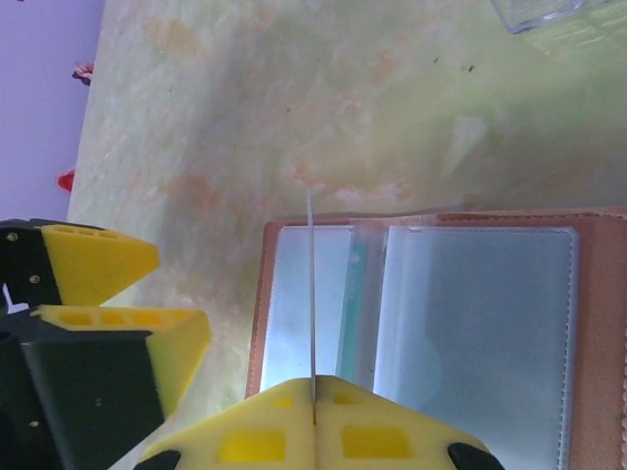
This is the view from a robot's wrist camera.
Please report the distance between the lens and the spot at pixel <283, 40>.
Roughly 24.9 cm.
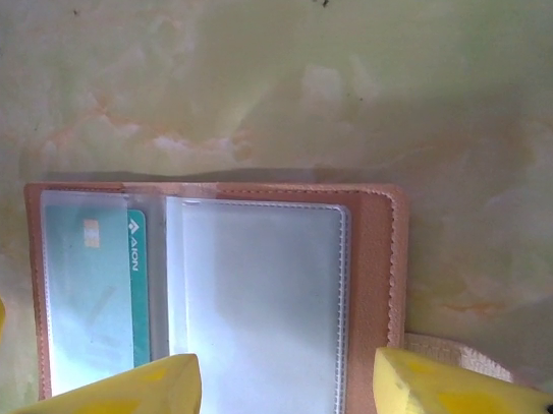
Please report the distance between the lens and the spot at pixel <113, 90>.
Roughly 15.4 cm.
